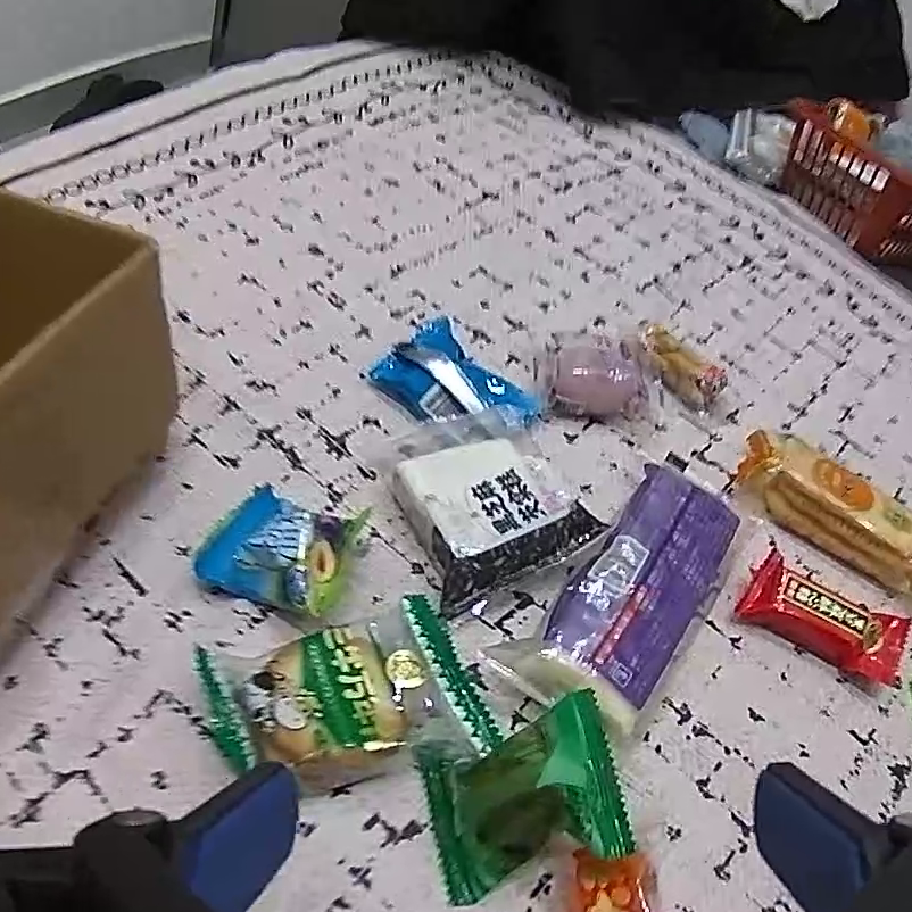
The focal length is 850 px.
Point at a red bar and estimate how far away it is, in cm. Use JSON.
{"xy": [822, 618], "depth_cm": 32.1}
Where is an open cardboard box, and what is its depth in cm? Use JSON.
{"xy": [1, 407], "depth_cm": 20.0}
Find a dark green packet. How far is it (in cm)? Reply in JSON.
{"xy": [525, 798], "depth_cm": 23.5}
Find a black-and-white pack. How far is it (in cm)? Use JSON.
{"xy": [486, 513], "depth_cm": 30.6}
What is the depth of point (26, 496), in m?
0.227
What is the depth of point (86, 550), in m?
0.285
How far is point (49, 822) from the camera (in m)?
0.224
